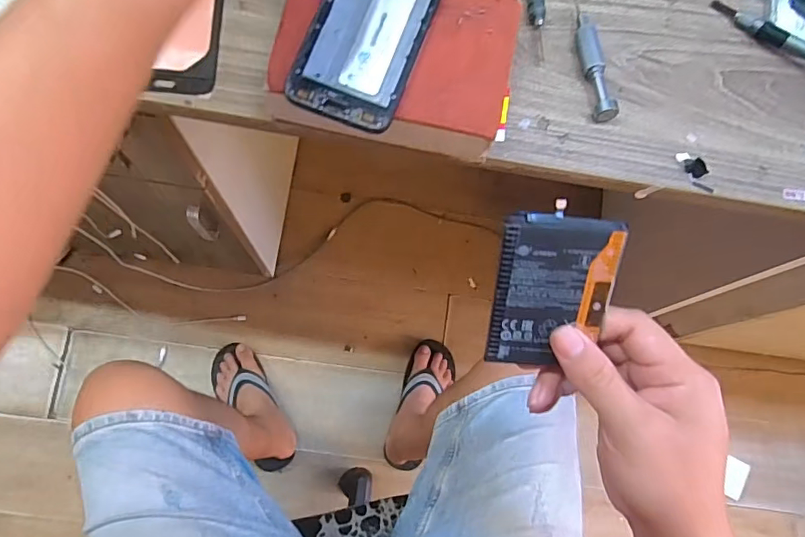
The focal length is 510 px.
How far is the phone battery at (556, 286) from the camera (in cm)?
27.9
